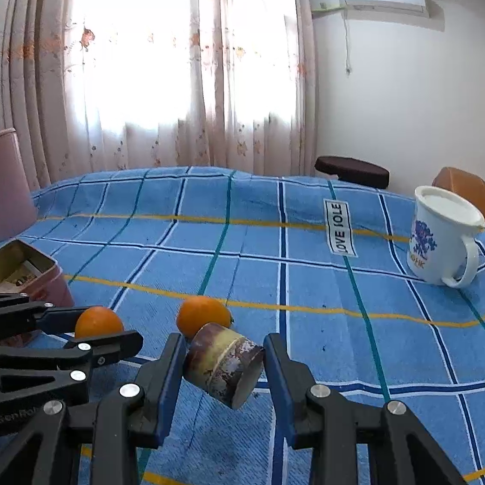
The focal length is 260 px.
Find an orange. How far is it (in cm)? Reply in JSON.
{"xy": [198, 310], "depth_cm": 18.8}
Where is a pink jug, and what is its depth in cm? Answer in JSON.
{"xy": [6, 210], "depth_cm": 37.2}
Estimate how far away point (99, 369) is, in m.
0.172
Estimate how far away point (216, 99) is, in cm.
128.1
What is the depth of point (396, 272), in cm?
26.4
